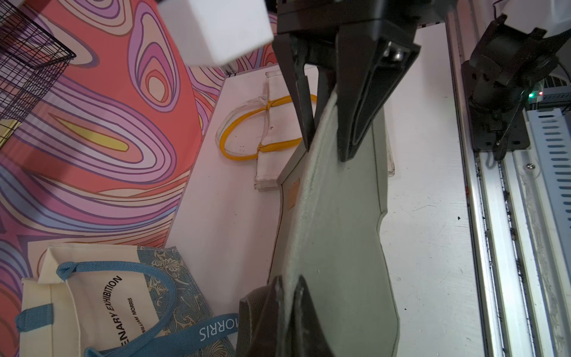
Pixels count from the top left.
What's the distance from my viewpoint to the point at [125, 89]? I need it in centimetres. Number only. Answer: 53.7
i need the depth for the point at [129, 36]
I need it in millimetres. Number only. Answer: 543
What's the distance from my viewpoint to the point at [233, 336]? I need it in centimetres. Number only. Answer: 40.8
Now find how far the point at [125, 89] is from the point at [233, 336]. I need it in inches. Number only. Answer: 24.8
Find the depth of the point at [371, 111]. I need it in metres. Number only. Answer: 0.137
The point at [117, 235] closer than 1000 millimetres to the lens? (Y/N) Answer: Y.
